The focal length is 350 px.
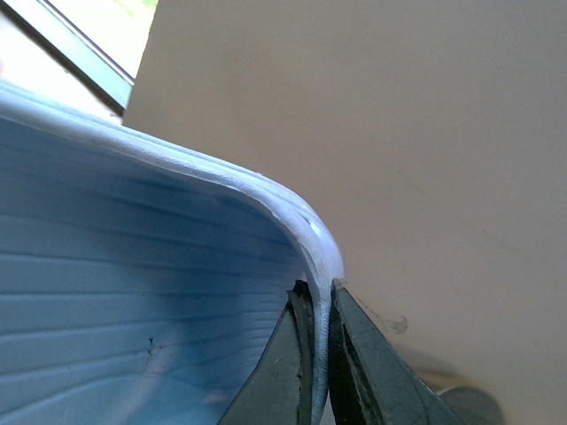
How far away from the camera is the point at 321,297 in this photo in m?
0.088

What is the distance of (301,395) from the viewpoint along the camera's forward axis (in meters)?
0.063

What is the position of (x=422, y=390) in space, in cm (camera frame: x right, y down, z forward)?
(2.6, 3.2, 6.4)

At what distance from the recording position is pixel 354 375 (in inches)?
2.71

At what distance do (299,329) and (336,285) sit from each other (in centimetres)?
1.9

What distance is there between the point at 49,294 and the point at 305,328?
0.309ft

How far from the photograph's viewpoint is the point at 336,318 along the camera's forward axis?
83mm

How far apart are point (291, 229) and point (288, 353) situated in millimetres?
30

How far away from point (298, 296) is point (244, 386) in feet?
0.100

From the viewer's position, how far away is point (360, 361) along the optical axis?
0.070 meters

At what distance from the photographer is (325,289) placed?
0.296 ft

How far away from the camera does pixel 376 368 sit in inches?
2.70

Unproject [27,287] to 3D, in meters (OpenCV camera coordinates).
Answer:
(-0.085, 0.023, 0.116)

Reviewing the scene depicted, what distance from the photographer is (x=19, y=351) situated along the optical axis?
0.118 metres

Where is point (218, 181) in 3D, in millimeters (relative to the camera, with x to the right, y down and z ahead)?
(-15, -9, 84)

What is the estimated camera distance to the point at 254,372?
0.225 feet
